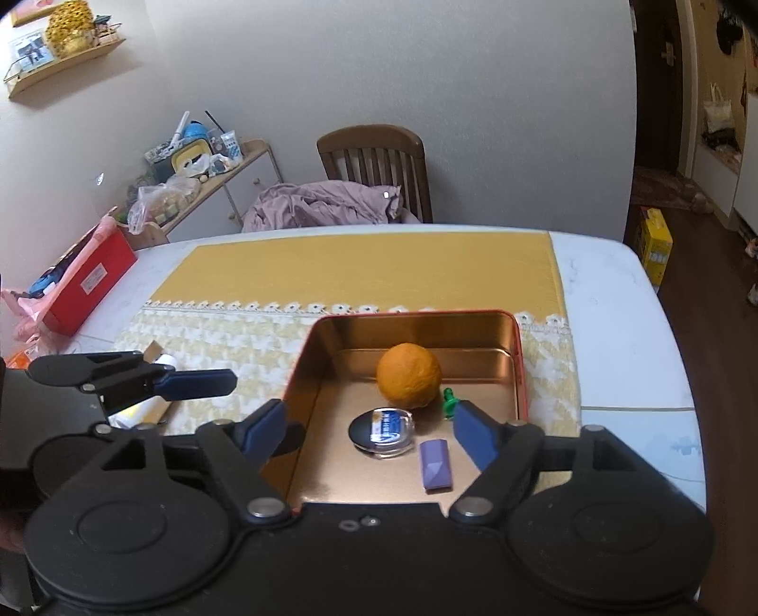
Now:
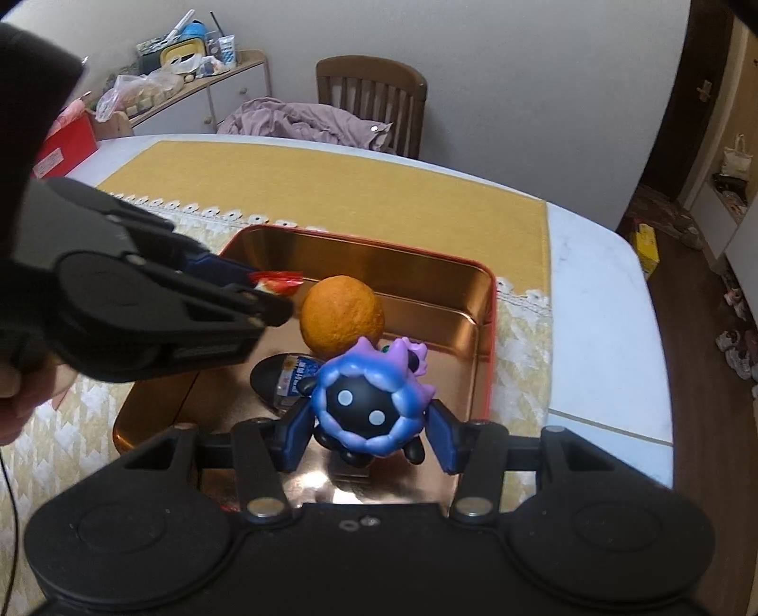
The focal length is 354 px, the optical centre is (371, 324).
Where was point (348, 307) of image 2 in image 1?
[413, 366]
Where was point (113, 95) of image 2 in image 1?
[140, 207]
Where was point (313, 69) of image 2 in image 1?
[315, 147]
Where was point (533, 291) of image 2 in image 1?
[552, 316]
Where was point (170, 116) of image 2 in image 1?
[197, 217]
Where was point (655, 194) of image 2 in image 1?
[655, 172]
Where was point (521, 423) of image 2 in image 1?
[560, 423]
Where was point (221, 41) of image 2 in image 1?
[223, 138]
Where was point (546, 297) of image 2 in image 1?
[563, 318]
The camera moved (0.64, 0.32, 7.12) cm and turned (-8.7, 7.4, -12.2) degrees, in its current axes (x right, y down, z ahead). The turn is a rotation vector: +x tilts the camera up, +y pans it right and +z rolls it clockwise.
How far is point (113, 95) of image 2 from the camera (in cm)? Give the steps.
Same point in image 1: (140, 207)
Lens distortion: too large to triangulate
Depth ≈ 50.8 cm
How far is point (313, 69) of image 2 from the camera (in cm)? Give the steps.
Same point in image 1: (315, 147)
Lens distortion: too large to triangulate
Depth ≈ 92.8 cm
